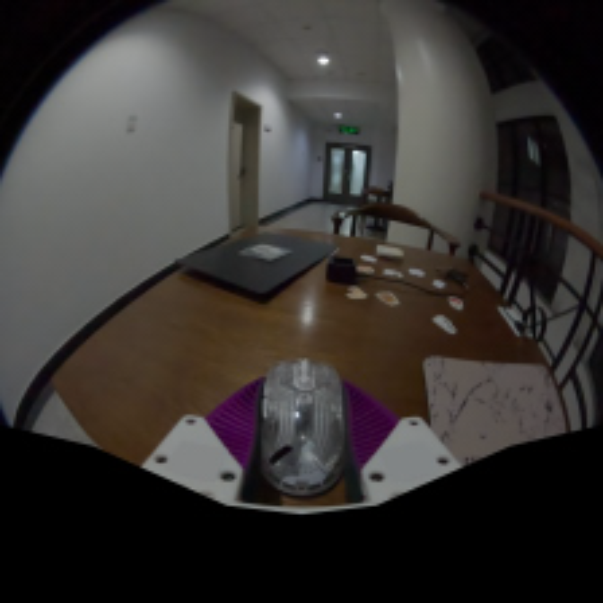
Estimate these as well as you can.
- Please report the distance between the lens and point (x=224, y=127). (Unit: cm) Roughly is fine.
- 211 cm
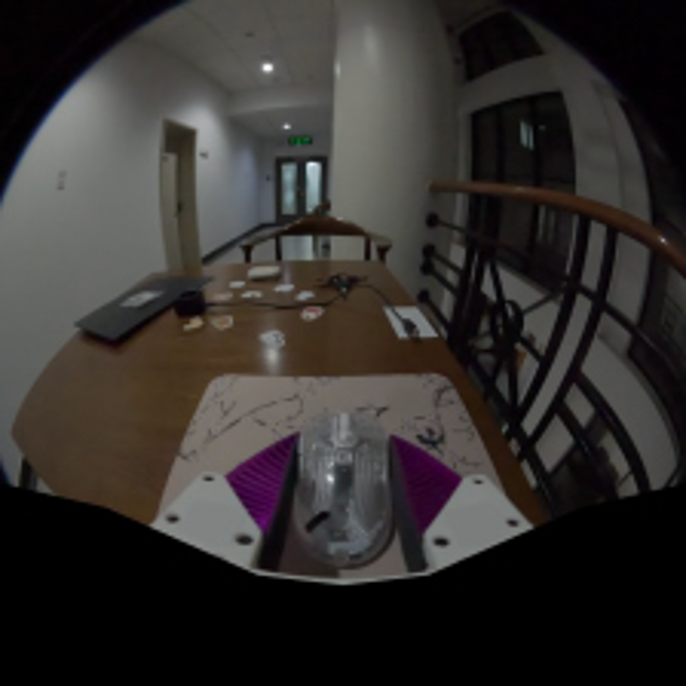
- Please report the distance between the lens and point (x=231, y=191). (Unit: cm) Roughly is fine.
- 415 cm
